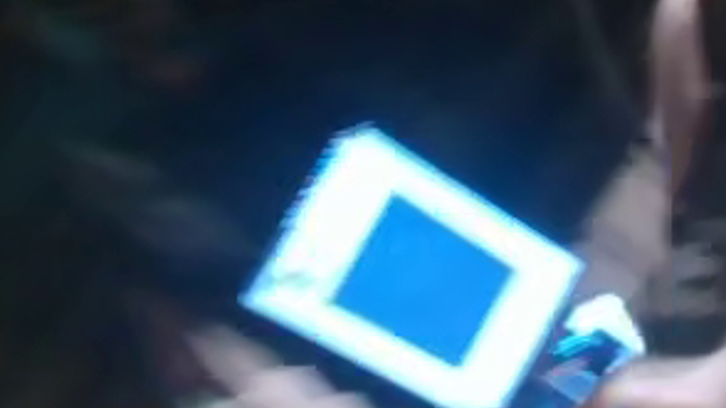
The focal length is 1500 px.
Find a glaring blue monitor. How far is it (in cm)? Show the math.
Position in the image: (393, 268)
Opposite edges: (291, 208), (536, 346)
Size in pixels = sqrt((536 - 291)**2 + (346 - 208)**2) = 281 px
Real size ~ 48.2 cm
Depth = focal length * real size / size in pixels = 1500 * 48.2 / 281 = 257.3 cm
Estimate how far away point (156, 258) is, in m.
2.827
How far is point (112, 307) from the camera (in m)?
2.823
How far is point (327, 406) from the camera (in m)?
2.362
